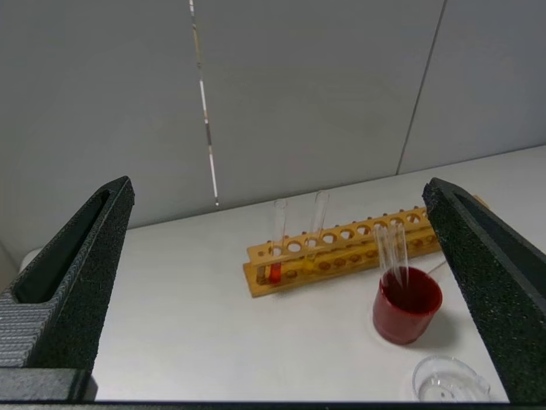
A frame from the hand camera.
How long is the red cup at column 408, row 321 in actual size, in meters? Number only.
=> 0.109
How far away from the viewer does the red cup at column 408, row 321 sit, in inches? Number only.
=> 19.4
